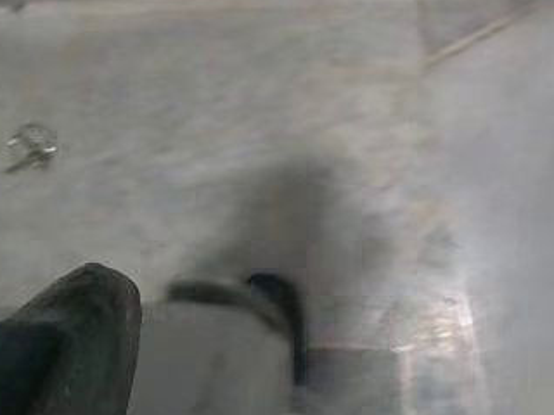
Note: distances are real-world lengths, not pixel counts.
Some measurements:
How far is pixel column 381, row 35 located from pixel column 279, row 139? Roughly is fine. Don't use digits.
Thirteen centimetres
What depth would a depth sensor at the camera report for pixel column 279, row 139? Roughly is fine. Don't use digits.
Sixty-four centimetres
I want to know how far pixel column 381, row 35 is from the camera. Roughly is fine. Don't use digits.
Sixty-four centimetres
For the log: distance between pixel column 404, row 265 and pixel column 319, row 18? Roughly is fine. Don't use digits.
Twenty-four centimetres
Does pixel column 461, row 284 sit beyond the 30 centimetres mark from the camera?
Yep
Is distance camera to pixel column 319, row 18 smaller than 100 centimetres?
Yep
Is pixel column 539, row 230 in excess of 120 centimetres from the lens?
Nope
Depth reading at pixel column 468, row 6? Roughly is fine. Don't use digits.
Sixty-three centimetres
